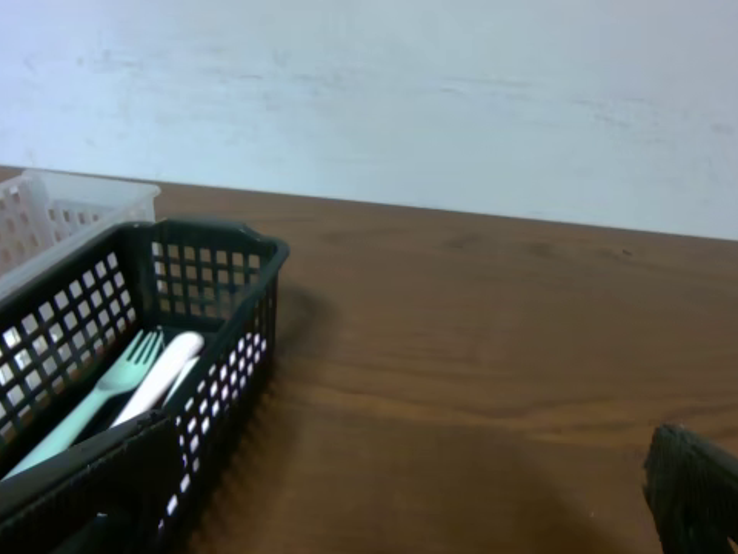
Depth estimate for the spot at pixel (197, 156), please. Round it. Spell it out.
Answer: Twenty-four inches
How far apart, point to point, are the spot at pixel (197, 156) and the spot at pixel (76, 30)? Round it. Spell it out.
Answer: Seven inches
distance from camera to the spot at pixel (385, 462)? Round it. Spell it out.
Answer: Twelve inches
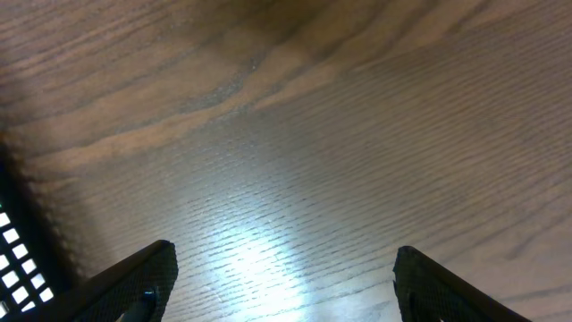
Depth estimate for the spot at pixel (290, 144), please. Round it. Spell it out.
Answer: Eight inches
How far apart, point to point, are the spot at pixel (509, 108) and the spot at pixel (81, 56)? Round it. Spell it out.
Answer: Twelve inches
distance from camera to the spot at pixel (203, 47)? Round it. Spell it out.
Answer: Eight inches
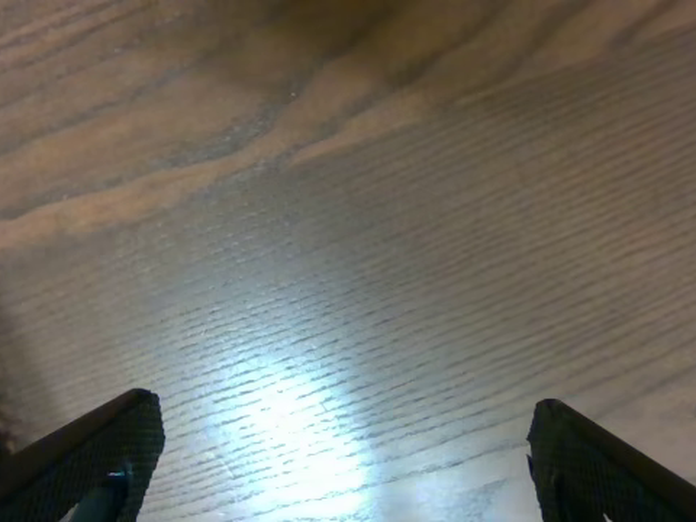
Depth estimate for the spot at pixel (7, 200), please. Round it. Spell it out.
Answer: Eight inches
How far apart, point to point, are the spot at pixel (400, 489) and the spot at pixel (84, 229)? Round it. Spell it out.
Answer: Eight inches
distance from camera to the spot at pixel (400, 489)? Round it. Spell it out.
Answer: Nine inches
